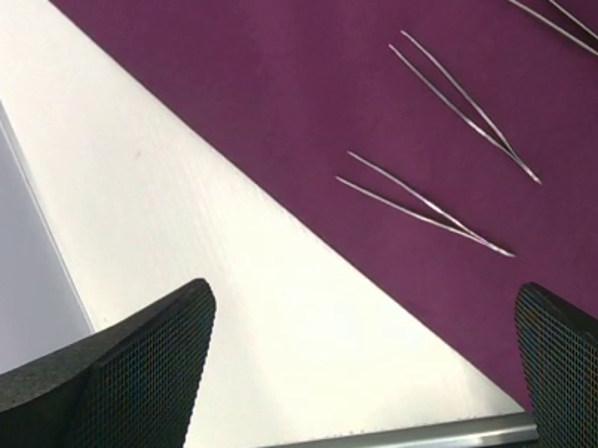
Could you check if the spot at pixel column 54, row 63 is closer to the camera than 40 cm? yes
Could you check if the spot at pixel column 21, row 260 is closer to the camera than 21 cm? no
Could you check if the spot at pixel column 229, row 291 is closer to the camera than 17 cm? no
